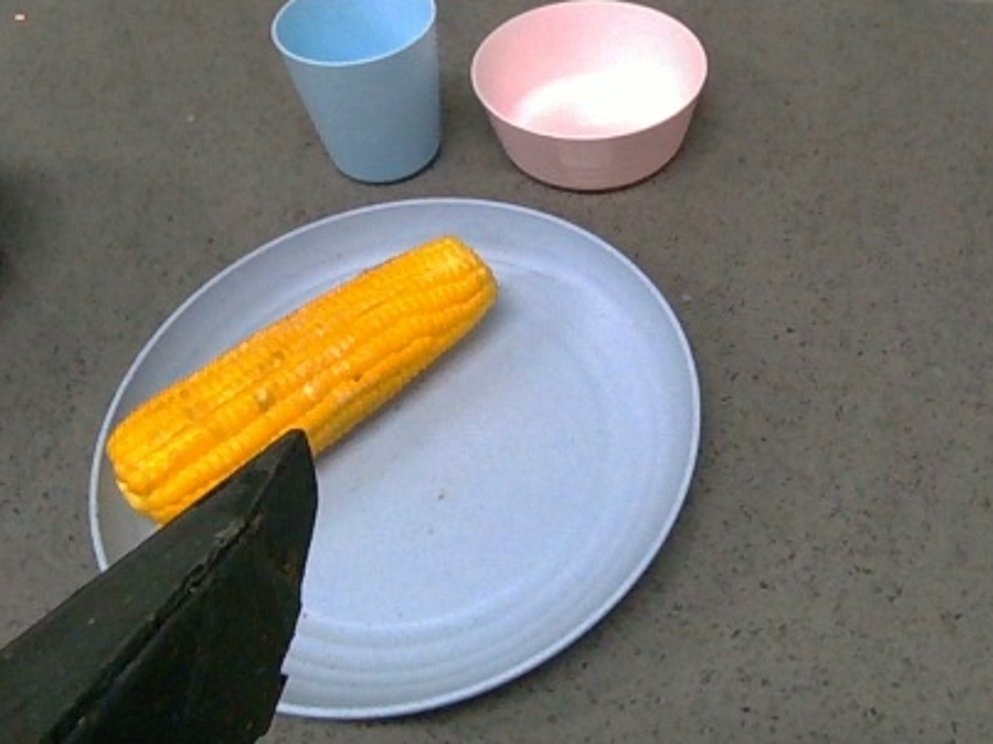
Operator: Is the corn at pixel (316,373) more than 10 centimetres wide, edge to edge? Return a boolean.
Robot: False
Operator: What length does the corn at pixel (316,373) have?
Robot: ~15.4 centimetres
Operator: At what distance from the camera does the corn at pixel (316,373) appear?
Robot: ~36.0 centimetres
